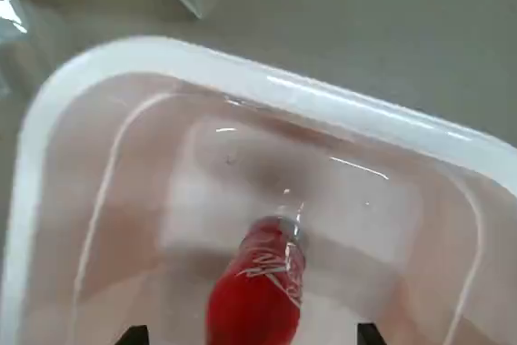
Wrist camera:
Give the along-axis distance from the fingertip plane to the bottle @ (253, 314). 1.1 cm
